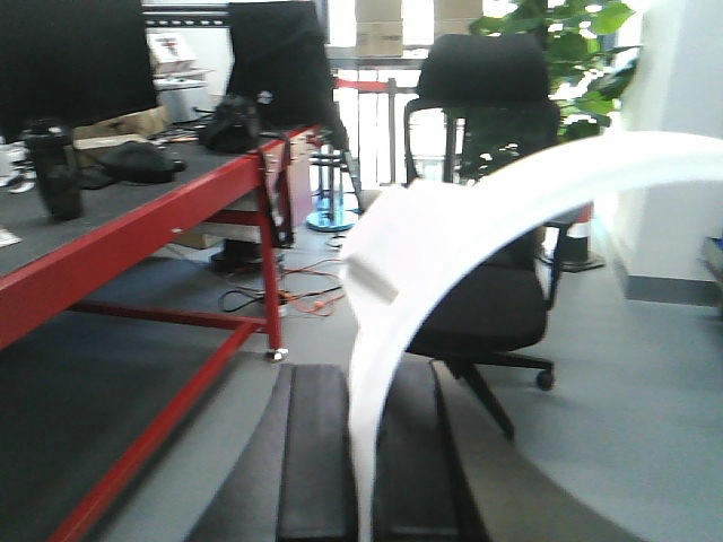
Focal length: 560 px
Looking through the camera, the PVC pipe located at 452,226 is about 0.1 m away.
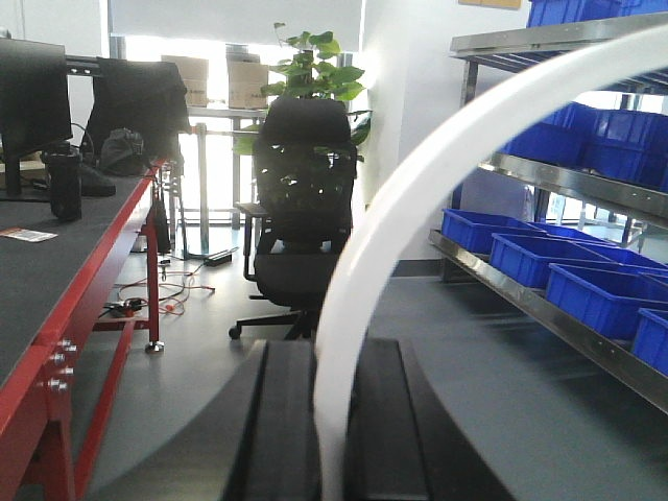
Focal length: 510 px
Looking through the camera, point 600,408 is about 2.0 m away.
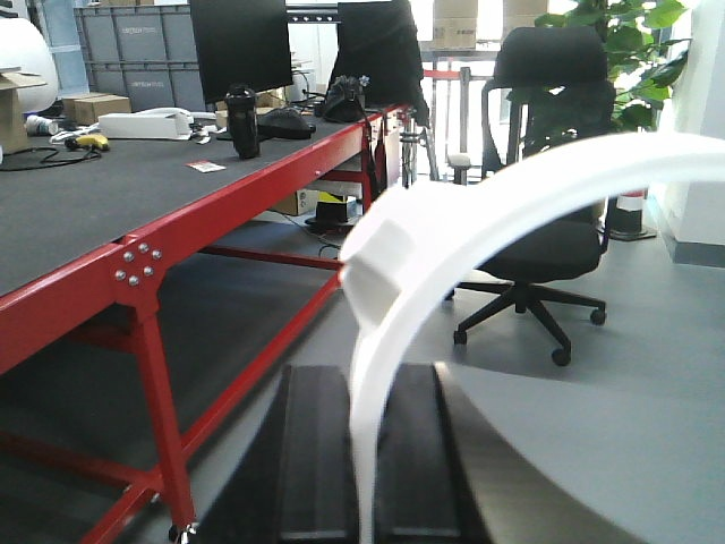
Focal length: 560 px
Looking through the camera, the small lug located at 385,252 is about 0.1 m away.
